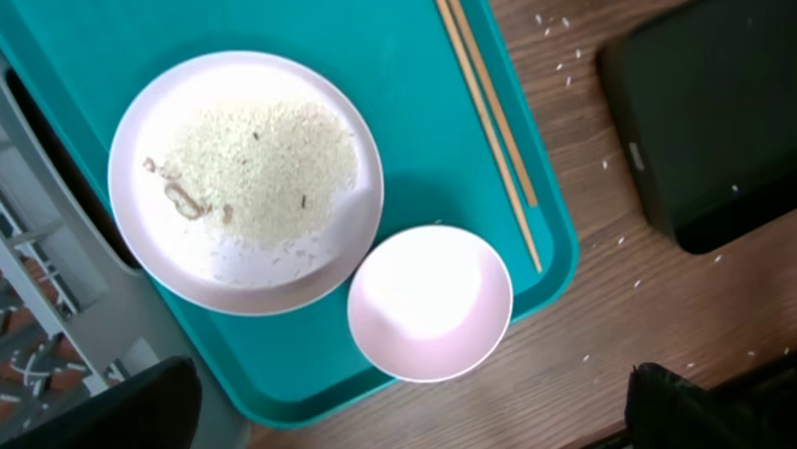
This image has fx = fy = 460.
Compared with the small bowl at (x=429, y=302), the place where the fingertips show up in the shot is lower.
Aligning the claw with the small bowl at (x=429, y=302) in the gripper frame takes 1.1cm right and 14.9cm down.
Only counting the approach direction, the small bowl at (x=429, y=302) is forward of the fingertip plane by 22.8cm.
